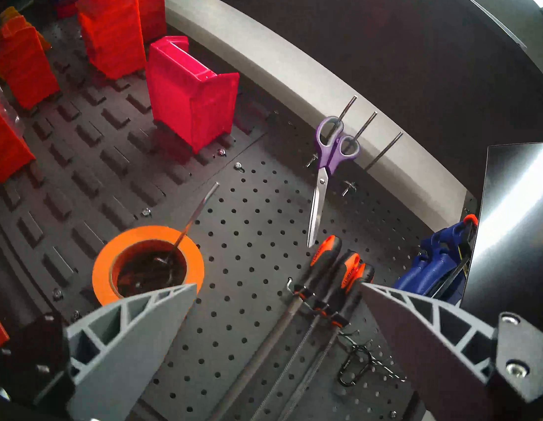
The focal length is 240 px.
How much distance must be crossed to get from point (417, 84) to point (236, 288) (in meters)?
0.51

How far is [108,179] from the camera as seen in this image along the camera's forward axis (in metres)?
0.33

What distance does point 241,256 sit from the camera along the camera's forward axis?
0.33 metres

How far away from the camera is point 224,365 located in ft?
0.89

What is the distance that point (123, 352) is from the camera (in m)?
0.06

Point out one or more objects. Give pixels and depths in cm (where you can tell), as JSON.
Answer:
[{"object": "dark monitor", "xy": [533, 252]}, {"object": "orange tape roll", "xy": [148, 267], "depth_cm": 27.4}, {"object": "dark pegboard", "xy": [248, 239], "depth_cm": 34.8}]

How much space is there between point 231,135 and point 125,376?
0.40 metres

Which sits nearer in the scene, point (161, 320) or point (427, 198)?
point (161, 320)

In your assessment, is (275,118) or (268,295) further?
(275,118)

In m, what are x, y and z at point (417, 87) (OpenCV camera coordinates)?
(0.294, -0.252, 0.447)

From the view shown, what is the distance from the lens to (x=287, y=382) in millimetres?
275

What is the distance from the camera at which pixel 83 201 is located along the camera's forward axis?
30.9 centimetres

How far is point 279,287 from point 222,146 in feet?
0.81

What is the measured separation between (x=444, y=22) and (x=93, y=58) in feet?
2.03

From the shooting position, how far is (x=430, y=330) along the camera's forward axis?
6.1cm

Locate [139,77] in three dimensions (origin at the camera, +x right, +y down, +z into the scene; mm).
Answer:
(-247, -250, 424)

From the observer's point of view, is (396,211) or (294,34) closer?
(396,211)

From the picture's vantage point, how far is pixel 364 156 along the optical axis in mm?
636
